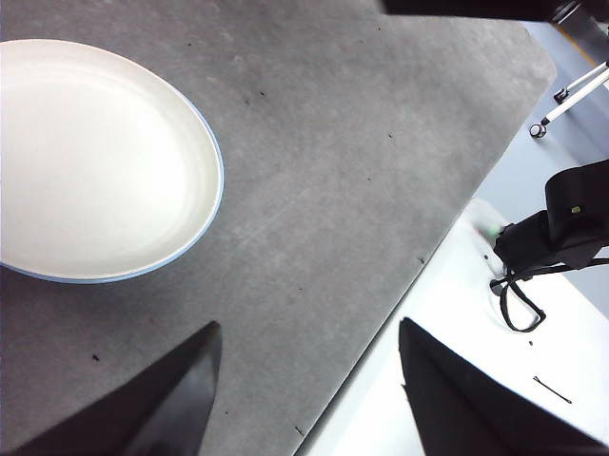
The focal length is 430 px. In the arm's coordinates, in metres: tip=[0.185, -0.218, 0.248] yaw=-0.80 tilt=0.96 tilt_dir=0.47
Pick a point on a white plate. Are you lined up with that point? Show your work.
White plate: at (94, 156)
Spot straight below the gripper: (187, 425)
Error right in the picture ≈ -0.102 m
Error up in the picture ≈ 0.180 m
Picture right, in the arm's axes = (cos(yaw), sin(yaw)) = (cos(-0.80), sin(-0.80)) = (0.697, -0.717)
Picture up, in the arm's axes = (-sin(yaw), cos(yaw)) = (0.717, 0.697)
Move = error right · picture right + error up · picture up = -0.102 · (0.697, -0.717) + 0.180 · (0.717, 0.697) = (0.058, 0.199) m
Goal = tip + move = (0.185, -0.218) + (0.058, 0.199) = (0.243, -0.019) m
Length of the move = √(0.058² + 0.199²) = 0.207 m
Lined up (within 0.02 m)? 0.207 ≥ 0.02, so no
